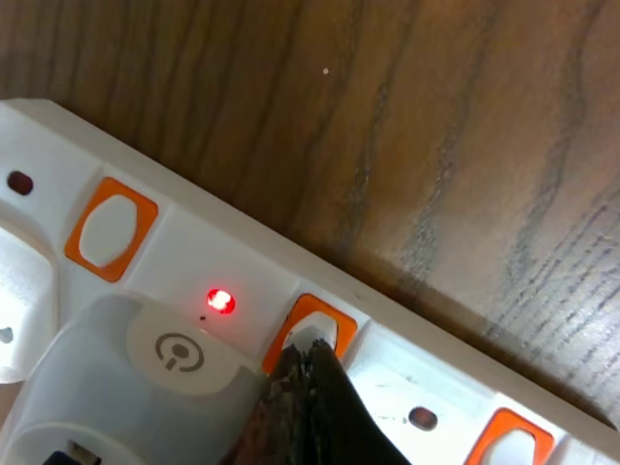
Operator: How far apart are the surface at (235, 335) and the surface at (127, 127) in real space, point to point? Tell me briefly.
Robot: Somewhere around 6.6 cm.
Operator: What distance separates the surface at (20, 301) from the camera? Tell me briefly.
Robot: About 10.0 cm from the camera.
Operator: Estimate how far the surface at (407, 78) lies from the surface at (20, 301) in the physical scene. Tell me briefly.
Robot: Just about 11.0 cm.
